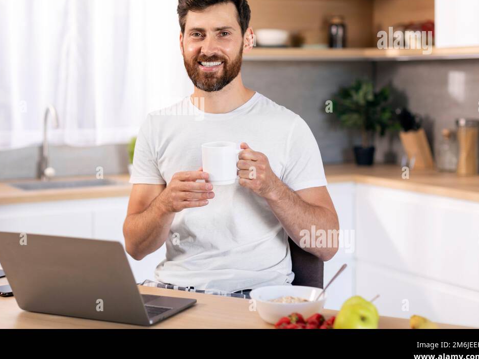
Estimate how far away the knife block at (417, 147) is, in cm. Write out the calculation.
Edge pixels: (411, 130), (424, 170)
Real size: about 23.2 cm
Size in the image = sqrt((424 - 411)^2 + (170 - 130)^2) = 42 px
Focal length: about 760 px
Distance = focal length * real size / size in the image = 760 * 23.2 / 42 = 419.8 cm
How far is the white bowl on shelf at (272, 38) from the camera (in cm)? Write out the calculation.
Edge pixels: (255, 37), (289, 37)
Real size: about 18.7 cm
Size in the image = 289 - 255 = 34 px
Distance = focal length * real size / size in the image = 760 * 18.7 / 34 = 418.0 cm
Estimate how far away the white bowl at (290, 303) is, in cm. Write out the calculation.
Edge pixels: (254, 310), (324, 295)
Real size: about 14.2 cm
Size in the image = sqrt((324 - 254)^2 + (310 - 295)^2) = 72 px
Distance = focal length * real size / size in the image = 760 * 14.2 / 72 = 149.9 cm
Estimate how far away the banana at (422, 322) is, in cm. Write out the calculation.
Edge pixels: (409, 323), (436, 323)
Real size: about 4.9 cm
Size in the image = 436 - 409 = 27 px
Distance = focal length * real size / size in the image = 760 * 4.9 / 27 = 137.9 cm
